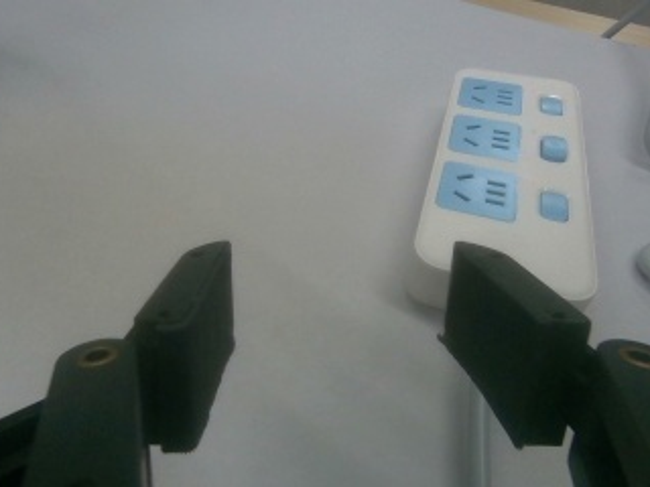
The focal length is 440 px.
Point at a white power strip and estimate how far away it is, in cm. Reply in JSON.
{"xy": [506, 187], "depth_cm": 20.0}
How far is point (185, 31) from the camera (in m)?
0.374
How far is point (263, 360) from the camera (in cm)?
17.9
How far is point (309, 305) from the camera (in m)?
0.196
